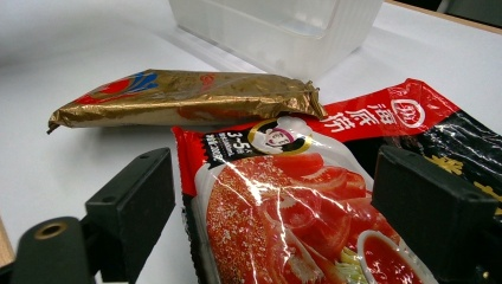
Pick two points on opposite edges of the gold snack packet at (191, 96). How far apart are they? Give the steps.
Physical span ≈ 17.2 cm
Edge pixels: (70, 102), (317, 91)
Apparent span = √((317 − 70)² + (102 − 91)²) = 247 px
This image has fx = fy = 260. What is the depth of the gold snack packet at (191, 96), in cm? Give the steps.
Depth = focal length × physical span / apparent span = 260 × 17.2 / 247 = 18.1 cm
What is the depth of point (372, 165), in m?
0.147
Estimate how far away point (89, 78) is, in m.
0.264
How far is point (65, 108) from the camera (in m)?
0.168
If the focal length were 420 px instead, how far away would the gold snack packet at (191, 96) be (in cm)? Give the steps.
Depth = focal length × physical span / apparent span = 420 × 17.2 / 247 = 29.2 cm
